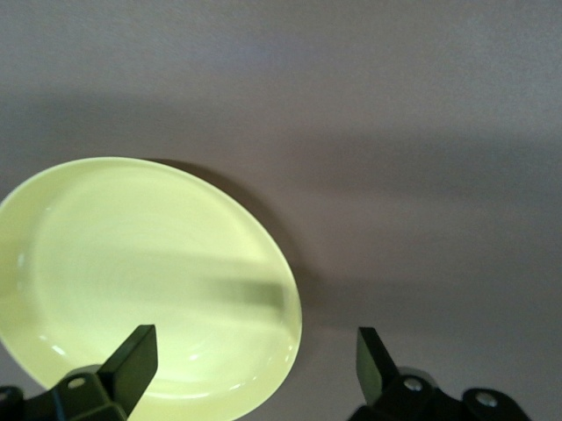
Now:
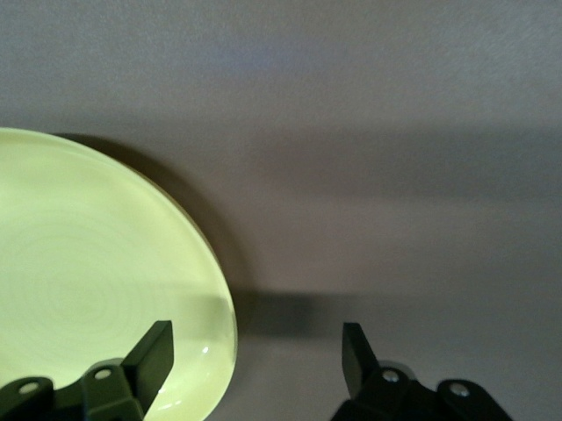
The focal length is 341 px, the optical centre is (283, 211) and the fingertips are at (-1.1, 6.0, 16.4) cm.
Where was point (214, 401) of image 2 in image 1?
[279, 380]
